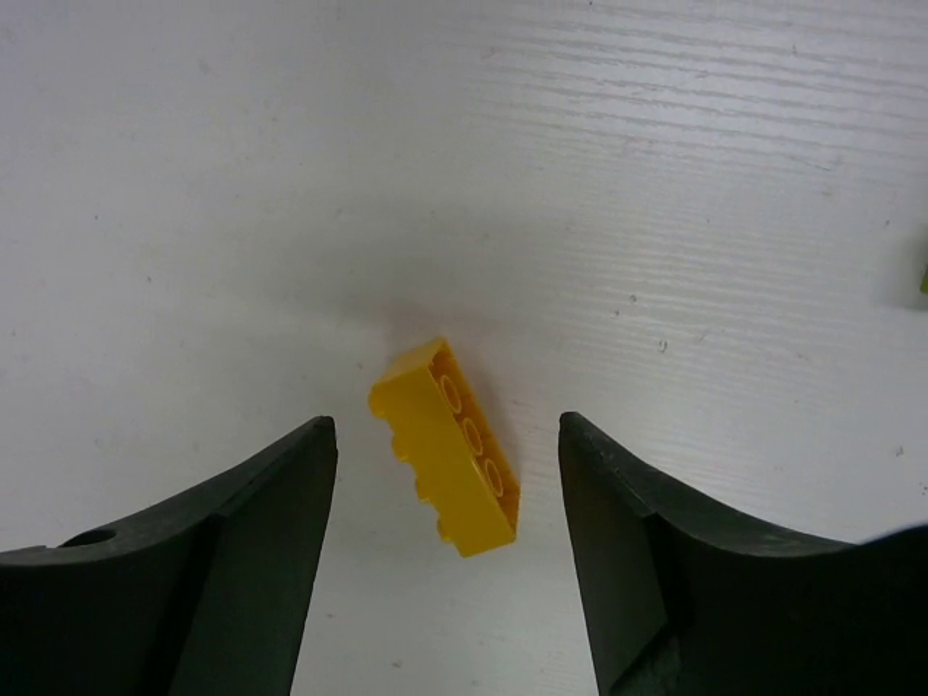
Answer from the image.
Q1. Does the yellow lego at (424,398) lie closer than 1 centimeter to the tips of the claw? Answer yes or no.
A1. no

